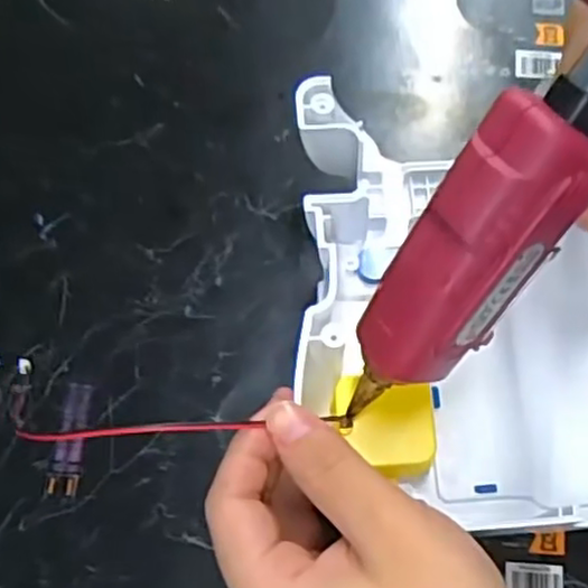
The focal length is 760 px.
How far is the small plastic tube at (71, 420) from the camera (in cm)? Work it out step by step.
Endpoints: (78, 382), (61, 495)
Actual size: about 4.8 cm
Size in the image = sqrt((78 - 61)^2 + (495 - 382)^2) = 114 px
Distance from the camera = focal length * actual size / size in the image = 760 * 4.8 / 114 = 32.0 cm
